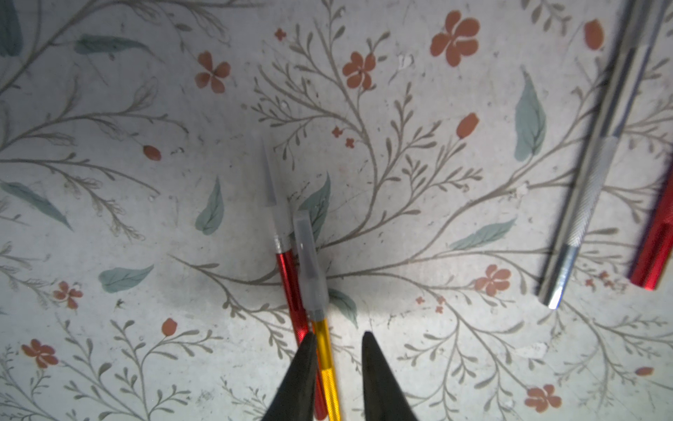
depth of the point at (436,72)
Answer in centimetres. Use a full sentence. The point at (436,72) has a depth from the camera of 8.8 cm.
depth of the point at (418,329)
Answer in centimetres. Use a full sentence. The point at (418,329) has a depth from the camera of 11.6 cm.
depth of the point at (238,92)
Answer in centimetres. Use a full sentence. The point at (238,92) has a depth from the camera of 9.3 cm.
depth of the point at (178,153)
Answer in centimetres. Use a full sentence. The point at (178,153) has a depth from the camera of 10.1 cm.
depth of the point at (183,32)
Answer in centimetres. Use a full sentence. The point at (183,32) has a depth from the camera of 8.9 cm.
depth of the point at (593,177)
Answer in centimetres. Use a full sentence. The point at (593,177) has a depth from the camera of 8.9 cm.
